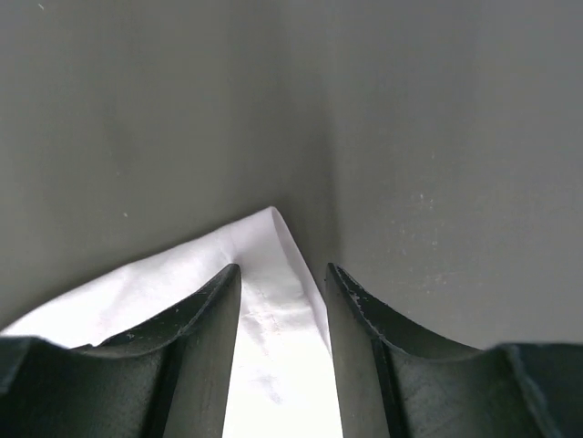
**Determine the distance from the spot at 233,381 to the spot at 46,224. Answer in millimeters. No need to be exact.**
Approximately 116 mm.

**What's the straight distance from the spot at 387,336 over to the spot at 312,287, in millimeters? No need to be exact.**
Approximately 85 mm.

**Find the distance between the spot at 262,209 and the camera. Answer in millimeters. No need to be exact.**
Approximately 153 mm.

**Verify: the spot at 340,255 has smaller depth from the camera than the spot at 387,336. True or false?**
False.

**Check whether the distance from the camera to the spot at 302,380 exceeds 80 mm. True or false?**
True.

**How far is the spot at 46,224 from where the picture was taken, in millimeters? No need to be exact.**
Approximately 163 mm.

